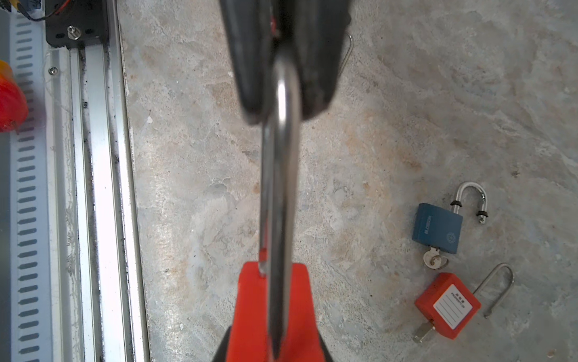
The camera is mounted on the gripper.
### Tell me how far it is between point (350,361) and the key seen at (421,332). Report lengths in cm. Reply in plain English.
Somewhere around 7.5 cm.

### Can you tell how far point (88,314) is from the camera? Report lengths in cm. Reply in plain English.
Depth: 25.9 cm.

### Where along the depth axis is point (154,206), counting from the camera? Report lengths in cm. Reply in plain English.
It's roughly 29.1 cm from the lens.

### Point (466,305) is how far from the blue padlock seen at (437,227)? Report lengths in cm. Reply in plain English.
Straight line: 7.4 cm.

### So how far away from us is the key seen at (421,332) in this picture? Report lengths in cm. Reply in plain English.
Roughly 28.3 cm.

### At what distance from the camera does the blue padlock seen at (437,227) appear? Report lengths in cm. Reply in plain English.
About 30.2 cm.

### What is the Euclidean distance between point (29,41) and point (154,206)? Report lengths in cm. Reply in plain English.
25.5 cm

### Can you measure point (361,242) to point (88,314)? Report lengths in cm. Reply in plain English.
Best guess: 29.5 cm.

